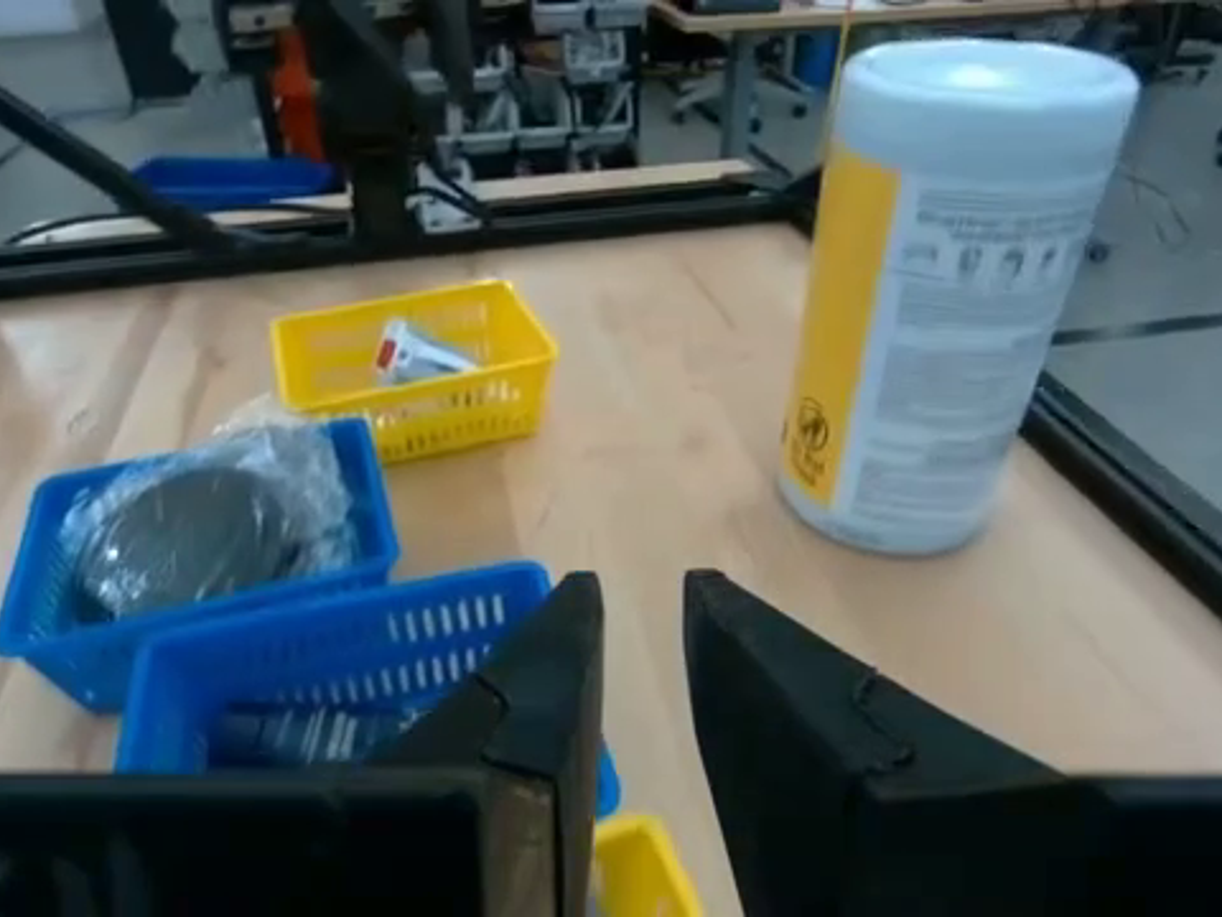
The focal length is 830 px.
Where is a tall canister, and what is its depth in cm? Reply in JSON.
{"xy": [981, 123], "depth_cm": 28.0}
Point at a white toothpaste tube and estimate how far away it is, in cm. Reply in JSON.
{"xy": [411, 357], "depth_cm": 49.6}
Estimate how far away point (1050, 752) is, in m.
0.316
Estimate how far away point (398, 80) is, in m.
0.447
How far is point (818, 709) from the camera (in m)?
0.067
